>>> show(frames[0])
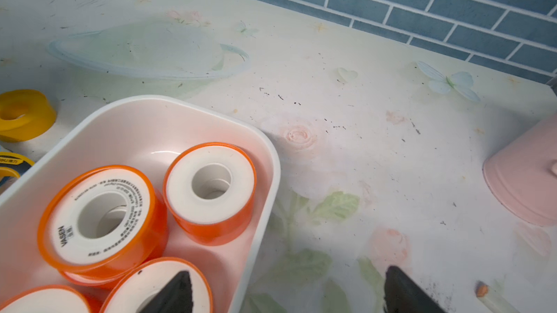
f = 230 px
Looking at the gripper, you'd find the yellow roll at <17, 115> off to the left in this shot.
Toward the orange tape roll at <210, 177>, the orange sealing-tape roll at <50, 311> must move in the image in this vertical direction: up.
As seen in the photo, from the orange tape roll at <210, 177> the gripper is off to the right.
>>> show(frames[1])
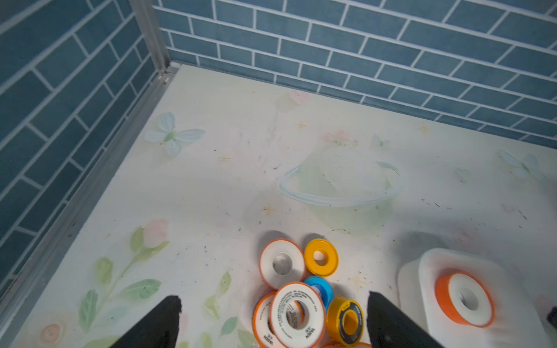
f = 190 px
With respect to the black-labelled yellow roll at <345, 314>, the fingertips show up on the left side of the frame.
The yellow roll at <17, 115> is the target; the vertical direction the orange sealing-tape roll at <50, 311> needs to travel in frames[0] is up.
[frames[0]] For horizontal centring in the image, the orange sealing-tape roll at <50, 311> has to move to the right.
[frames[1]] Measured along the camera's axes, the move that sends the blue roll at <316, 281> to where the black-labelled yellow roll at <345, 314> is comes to 3.5 centimetres to the right, 3.1 centimetres down and 2.6 centimetres back.
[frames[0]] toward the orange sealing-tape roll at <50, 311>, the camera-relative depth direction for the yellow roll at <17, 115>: closer
